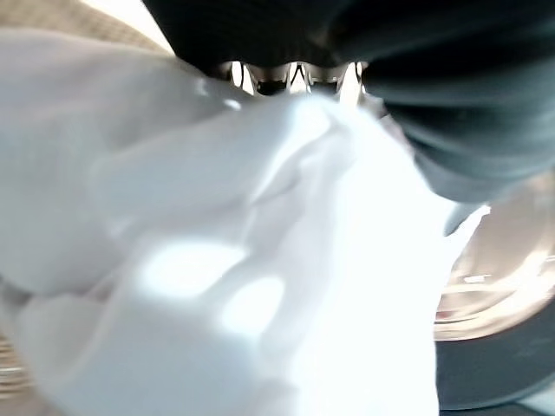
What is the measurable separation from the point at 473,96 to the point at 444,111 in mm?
12

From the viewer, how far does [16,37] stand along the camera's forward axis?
0.343ft

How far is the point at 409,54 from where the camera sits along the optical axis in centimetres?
6.1

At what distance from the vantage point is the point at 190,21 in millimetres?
77

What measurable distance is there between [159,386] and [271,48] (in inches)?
4.20

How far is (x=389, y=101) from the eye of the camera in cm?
7.7

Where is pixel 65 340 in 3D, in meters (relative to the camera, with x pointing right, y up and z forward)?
(-0.050, -0.027, 0.063)

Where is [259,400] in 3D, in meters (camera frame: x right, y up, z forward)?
(-0.008, -0.056, 0.086)

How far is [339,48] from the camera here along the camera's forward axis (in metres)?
0.067

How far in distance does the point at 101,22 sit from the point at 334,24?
0.606ft

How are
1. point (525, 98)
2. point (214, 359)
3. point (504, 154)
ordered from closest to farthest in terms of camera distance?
point (525, 98), point (504, 154), point (214, 359)

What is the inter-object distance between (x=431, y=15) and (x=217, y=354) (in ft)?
0.337

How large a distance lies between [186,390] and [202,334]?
0.017 m

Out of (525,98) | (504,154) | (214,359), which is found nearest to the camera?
(525,98)

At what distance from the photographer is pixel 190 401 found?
0.085 metres

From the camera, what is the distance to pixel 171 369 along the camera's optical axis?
0.284ft

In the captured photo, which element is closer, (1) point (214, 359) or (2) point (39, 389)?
(2) point (39, 389)

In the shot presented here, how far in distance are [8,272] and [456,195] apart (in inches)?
6.18

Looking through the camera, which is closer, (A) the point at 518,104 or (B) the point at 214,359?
(A) the point at 518,104

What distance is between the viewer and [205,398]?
86 mm

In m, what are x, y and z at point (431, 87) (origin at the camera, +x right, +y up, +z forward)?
(0.036, 0.033, 0.066)

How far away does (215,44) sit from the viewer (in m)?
0.084
